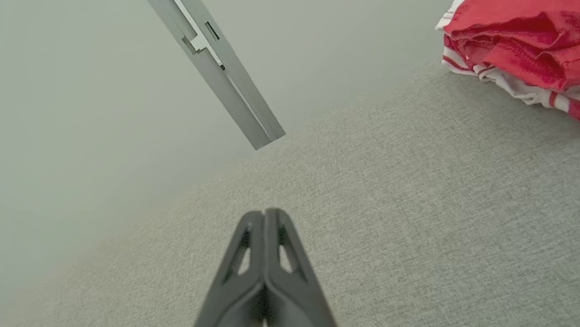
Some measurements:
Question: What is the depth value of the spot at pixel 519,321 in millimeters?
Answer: roughly 191 millimeters

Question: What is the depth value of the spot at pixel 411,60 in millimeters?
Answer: roughly 761 millimeters

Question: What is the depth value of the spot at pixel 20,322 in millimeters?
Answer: roughly 475 millimeters

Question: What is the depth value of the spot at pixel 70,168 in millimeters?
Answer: roughly 871 millimeters

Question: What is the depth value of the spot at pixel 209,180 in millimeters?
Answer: roughly 501 millimeters

